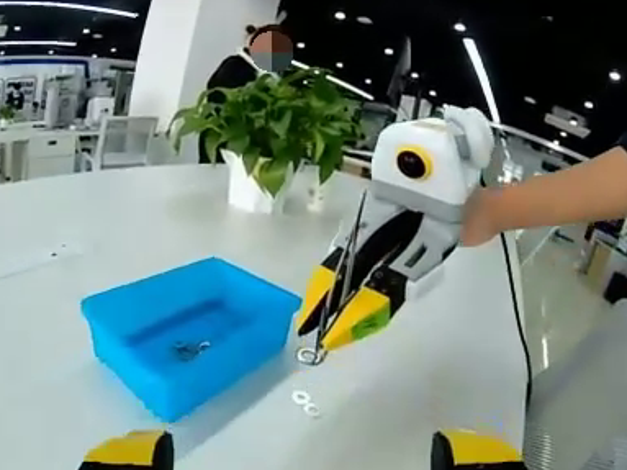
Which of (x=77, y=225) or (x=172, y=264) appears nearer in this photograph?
(x=172, y=264)

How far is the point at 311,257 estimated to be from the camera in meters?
0.576

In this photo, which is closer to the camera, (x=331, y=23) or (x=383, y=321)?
(x=383, y=321)

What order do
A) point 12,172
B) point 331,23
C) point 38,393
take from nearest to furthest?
point 38,393 < point 12,172 < point 331,23

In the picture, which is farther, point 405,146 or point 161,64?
point 161,64

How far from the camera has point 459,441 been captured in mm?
84

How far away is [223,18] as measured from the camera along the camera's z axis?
2.894 metres

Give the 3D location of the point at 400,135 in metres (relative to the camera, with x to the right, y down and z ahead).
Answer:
(0.060, -0.070, 0.228)

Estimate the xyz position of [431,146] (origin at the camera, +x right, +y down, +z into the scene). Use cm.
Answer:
(7.8, -6.1, 21.8)

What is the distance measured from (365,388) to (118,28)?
6110 millimetres

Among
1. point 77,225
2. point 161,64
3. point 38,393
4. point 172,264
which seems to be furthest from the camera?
point 161,64

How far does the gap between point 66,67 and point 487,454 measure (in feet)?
21.302

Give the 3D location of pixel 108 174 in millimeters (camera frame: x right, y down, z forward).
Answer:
(-612, -202, 909)

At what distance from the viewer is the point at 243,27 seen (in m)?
3.119

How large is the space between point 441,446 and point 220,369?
7.60 inches

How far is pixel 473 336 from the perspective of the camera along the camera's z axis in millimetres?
424

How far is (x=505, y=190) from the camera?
0.285 metres

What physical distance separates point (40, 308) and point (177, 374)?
0.220 meters

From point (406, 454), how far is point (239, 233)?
48.1 cm

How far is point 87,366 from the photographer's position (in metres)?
0.229

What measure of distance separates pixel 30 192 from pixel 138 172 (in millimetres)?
383

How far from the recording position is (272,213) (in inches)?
30.96

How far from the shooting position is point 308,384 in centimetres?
28.2
